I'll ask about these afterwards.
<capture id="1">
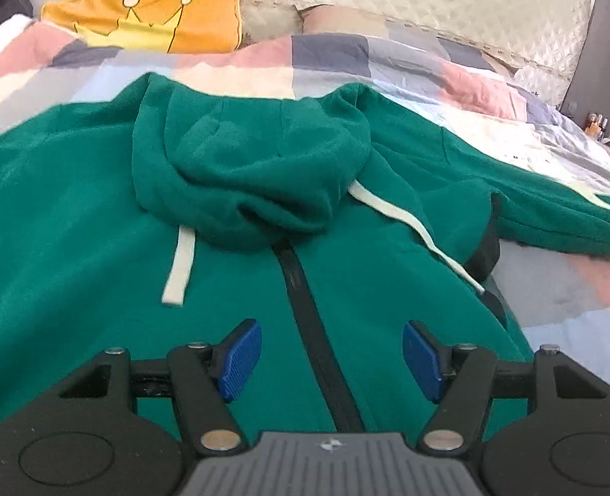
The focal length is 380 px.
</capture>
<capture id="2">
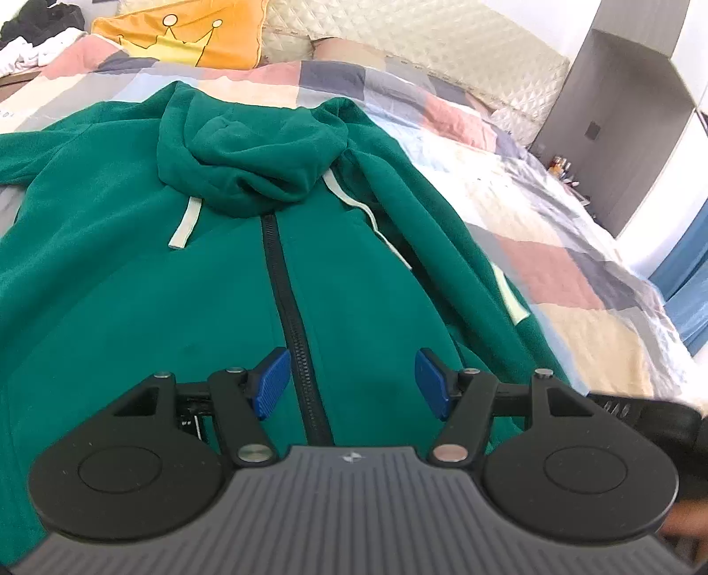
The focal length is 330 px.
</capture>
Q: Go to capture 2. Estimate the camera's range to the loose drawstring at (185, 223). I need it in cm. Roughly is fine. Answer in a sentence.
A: The camera sees the loose drawstring at (185, 223) at a depth of 27 cm.
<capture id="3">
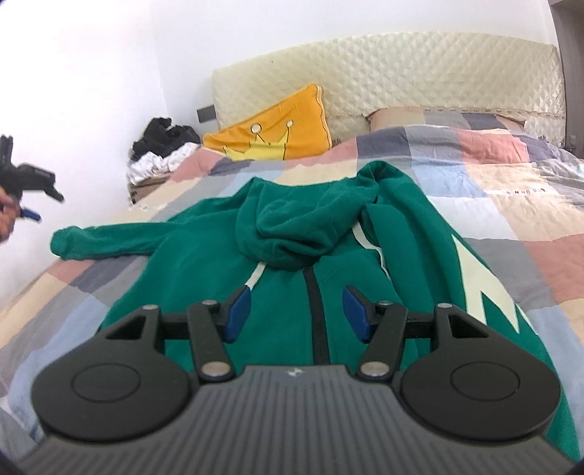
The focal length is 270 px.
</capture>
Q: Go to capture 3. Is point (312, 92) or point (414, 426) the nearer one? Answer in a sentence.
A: Of point (312, 92) and point (414, 426), the shallower in depth is point (414, 426).
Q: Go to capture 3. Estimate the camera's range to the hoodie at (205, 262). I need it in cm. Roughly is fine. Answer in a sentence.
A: The distance between the lens and the hoodie at (205, 262) is 40 cm.
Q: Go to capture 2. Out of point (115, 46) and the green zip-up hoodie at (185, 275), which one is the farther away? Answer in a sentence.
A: Measured from the camera, the farther of point (115, 46) and the green zip-up hoodie at (185, 275) is point (115, 46).
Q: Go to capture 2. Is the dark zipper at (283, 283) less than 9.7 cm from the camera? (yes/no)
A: No
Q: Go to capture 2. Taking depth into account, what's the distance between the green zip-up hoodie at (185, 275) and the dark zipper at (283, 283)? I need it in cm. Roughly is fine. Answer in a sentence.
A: The Euclidean distance from the green zip-up hoodie at (185, 275) to the dark zipper at (283, 283) measures 7 cm.
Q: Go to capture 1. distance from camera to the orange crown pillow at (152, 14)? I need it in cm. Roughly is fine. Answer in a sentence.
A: The orange crown pillow at (152, 14) appears at a camera distance of 77 cm.
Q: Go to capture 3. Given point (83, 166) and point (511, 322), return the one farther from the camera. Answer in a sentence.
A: Ranking point (83, 166) and point (511, 322) by depth, the farther comes out as point (83, 166).
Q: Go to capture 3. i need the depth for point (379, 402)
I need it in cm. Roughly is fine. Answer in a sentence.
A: Point (379, 402) lies at roughly 4 cm from the camera.
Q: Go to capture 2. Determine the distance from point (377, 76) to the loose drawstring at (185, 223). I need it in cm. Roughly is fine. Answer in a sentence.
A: Point (377, 76) and the loose drawstring at (185, 223) sit about 71 cm from each other.
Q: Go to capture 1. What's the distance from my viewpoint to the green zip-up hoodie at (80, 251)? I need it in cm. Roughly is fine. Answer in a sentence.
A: Looking through the camera, the green zip-up hoodie at (80, 251) is about 23 cm away.
